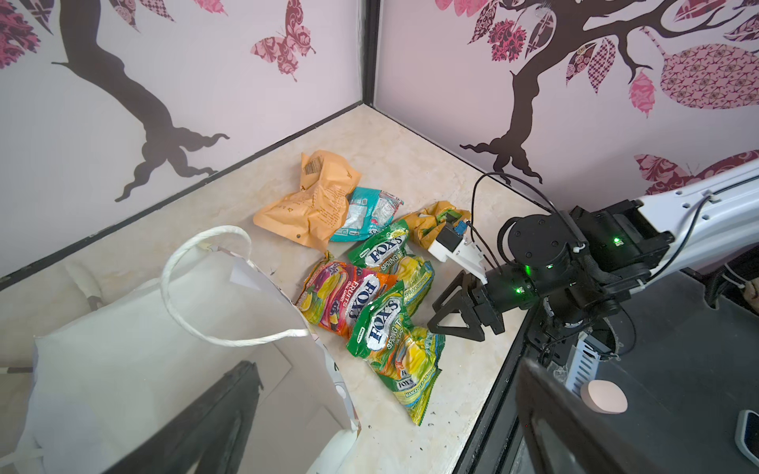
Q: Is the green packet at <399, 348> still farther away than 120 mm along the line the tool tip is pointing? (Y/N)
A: Y
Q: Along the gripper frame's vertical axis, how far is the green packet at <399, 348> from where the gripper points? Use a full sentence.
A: The TCP, moving up or down in the gripper's frame to center on the green packet at <399, 348>, needs to go 251 mm down.
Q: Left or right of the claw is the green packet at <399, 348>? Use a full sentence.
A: Compared with the jaws, the green packet at <399, 348> is off to the right.
